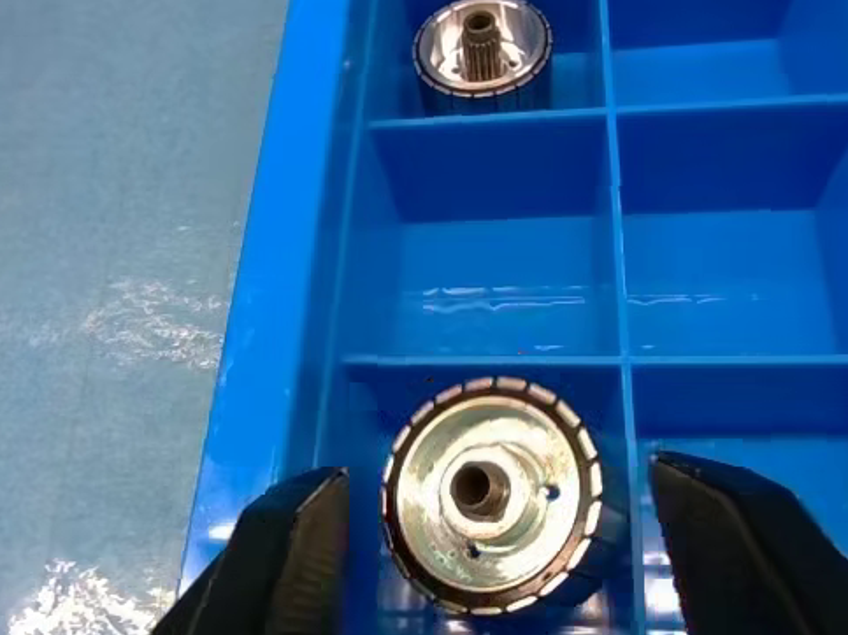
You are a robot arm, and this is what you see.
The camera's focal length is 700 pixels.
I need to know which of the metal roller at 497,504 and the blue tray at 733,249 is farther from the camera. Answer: The blue tray is further.
